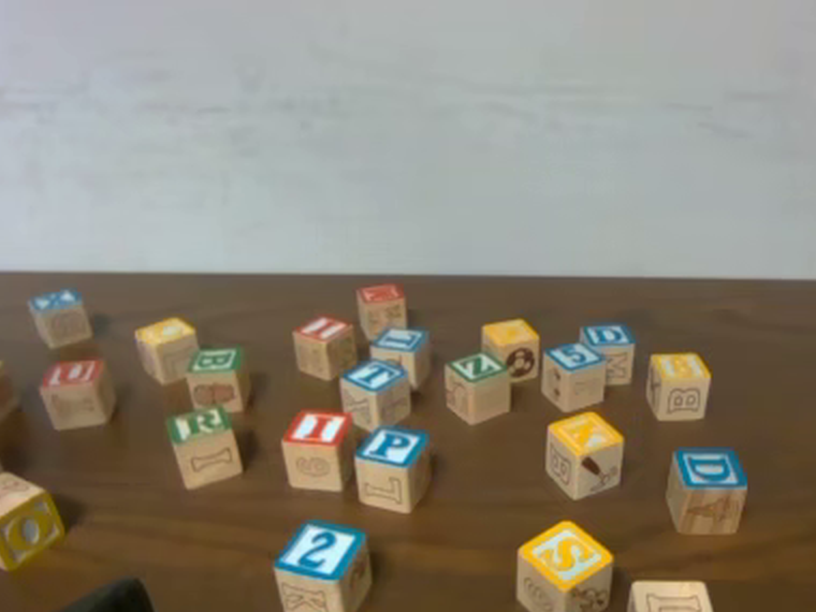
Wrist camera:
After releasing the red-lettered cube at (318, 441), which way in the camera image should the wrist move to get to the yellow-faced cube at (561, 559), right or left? right
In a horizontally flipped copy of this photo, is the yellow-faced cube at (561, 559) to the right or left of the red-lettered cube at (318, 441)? left
